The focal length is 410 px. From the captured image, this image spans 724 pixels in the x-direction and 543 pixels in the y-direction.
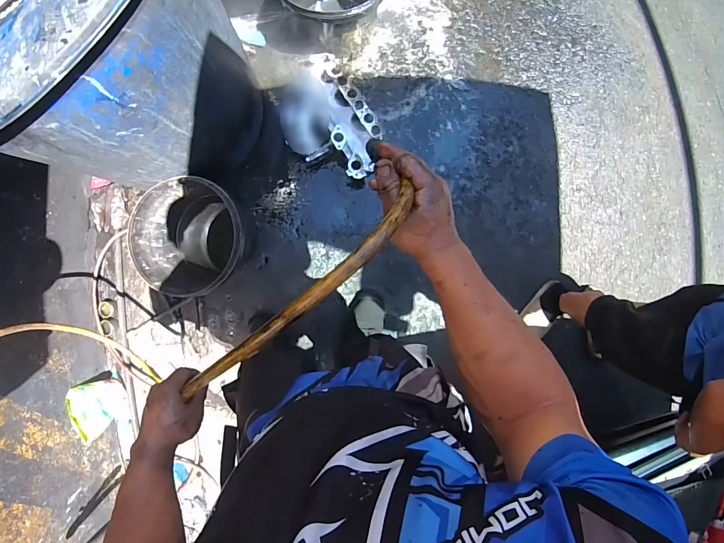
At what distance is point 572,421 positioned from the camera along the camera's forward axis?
321 millimetres

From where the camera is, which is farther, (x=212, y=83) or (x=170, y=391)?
(x=212, y=83)

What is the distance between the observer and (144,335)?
1.298 m

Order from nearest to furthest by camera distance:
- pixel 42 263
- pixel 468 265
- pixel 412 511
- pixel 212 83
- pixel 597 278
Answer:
pixel 412 511 → pixel 468 265 → pixel 212 83 → pixel 42 263 → pixel 597 278

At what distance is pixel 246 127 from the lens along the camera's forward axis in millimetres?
1258

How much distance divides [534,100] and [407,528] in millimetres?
1538

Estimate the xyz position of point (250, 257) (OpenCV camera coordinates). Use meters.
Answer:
(-0.371, -0.050, 1.321)

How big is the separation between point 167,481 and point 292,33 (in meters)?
1.362

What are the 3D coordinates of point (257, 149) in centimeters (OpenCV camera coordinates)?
(-34.3, -42.6, 131.1)

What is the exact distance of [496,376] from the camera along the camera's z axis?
37.9cm

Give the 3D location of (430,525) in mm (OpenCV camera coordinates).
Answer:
(46, 143, 199)

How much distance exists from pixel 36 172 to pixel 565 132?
6.021 feet

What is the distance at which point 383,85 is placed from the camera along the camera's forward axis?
1.318 m

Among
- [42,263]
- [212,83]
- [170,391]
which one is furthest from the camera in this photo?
[42,263]

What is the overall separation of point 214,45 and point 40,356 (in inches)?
39.89

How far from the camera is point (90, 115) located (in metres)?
0.495

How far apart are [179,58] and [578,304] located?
1.131 metres

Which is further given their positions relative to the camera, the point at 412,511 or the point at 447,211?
the point at 447,211

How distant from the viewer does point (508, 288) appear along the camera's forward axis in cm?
138.6

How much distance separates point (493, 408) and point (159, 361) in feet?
4.259

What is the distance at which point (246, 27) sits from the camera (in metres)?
1.277

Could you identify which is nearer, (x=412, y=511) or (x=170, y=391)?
(x=412, y=511)

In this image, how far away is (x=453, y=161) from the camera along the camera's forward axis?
1.333 metres
